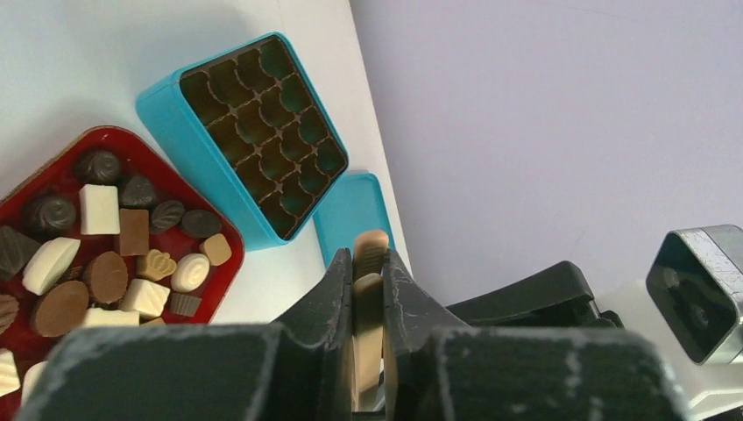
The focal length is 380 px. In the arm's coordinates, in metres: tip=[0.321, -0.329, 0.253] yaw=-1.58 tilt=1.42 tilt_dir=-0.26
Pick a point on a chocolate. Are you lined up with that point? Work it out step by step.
Chocolate: pixel (58, 316)
Spot straight below the gripper: (95, 304)
Gap right in the image ≈ -0.018 m
Gap up in the image ≈ -0.010 m
Image right, in the arm's axes = (cos(yaw), sin(yaw)) = (cos(-1.58), sin(-1.58)) = (-0.009, -1.000)
Image up, in the arm's axes = (-sin(yaw), cos(yaw)) = (1.000, -0.009)
Move = gap right × image right + gap up × image up = -0.018 × (-0.009, -1.000) + (-0.010) × (1.000, -0.009) = (-0.010, 0.018) m
Target = tip + move = (0.321, -0.329) + (-0.010, 0.018) = (0.311, -0.311) m
Distance to move = √((-0.010)² + 0.018²) = 0.021 m
Lined up (within 0.02 m)? 0.021 ≥ 0.02, so no
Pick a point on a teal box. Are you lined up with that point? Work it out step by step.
Teal box: pixel (233, 114)
Spot straight below the gripper: (95, 304)
Gap right in the image ≈ 0.055 m
Gap up in the image ≈ 0.180 m
Image right, in the arm's axes = (cos(yaw), sin(yaw)) = (cos(-1.58), sin(-1.58)) = (-0.009, -1.000)
Image up, in the arm's axes = (-sin(yaw), cos(yaw)) = (1.000, -0.009)
Move = gap right × image right + gap up × image up = 0.055 × (-0.009, -1.000) + 0.180 × (1.000, -0.009) = (0.180, -0.057) m
Target = tip + move = (0.321, -0.329) + (0.180, -0.057) = (0.501, -0.386) m
Distance to move = √(0.180² + (-0.057)²) = 0.189 m
Lined up (within 0.02 m)? 0.189 ≥ 0.02, so no
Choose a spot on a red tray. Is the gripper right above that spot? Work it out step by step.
Red tray: pixel (53, 180)
Spot straight below the gripper: (95, 304)
Gap right in the image ≈ -0.043 m
Gap up in the image ≈ 0.078 m
Image right, in the arm's axes = (cos(yaw), sin(yaw)) = (cos(-1.58), sin(-1.58)) = (-0.009, -1.000)
Image up, in the arm's axes = (-sin(yaw), cos(yaw)) = (1.000, -0.009)
Move = gap right × image right + gap up × image up = -0.043 × (-0.009, -1.000) + 0.078 × (1.000, -0.009) = (0.078, 0.042) m
Target = tip + move = (0.321, -0.329) + (0.078, 0.042) = (0.399, -0.287) m
Distance to move = √(0.078² + 0.042²) = 0.089 m
Lined up (within 0.02 m)? 0.089 ≥ 0.02, so no
